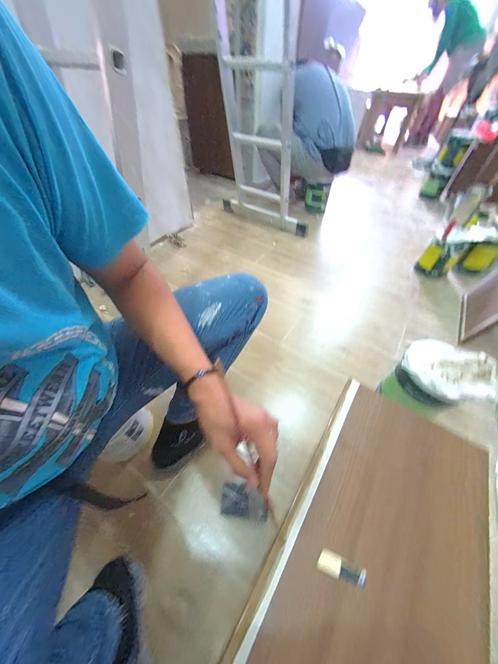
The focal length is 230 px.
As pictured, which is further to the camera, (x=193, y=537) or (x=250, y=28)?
(x=250, y=28)

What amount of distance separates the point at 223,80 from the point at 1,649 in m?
1.705

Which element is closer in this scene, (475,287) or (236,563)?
(236,563)

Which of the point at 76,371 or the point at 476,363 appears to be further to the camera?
the point at 476,363

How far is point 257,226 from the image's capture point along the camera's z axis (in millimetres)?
1558

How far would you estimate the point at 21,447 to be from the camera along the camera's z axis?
218 mm

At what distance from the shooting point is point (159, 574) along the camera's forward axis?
48.5 cm

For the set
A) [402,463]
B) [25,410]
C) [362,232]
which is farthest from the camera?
[362,232]

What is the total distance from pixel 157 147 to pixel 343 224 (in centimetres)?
139.1

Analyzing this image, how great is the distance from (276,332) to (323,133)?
1.320 metres

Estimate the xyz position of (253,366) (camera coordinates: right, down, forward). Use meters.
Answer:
(0.018, 0.126, 0.831)

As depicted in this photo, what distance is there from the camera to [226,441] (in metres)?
0.291

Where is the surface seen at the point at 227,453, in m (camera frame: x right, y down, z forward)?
(-0.027, 0.155, 0.291)

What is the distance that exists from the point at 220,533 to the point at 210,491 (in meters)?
0.086

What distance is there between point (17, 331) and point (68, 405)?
11.8 cm

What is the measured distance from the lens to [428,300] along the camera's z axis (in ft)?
3.596

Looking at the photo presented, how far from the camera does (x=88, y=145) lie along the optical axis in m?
0.217

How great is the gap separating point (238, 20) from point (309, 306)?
1.792 metres

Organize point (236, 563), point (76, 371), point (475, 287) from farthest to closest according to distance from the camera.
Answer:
point (475, 287) → point (236, 563) → point (76, 371)

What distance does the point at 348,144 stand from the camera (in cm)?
136.7

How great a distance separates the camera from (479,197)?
1.419 metres

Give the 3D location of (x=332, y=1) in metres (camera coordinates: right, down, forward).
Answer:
(0.556, -2.202, 1.511)

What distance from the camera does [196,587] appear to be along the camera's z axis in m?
0.482
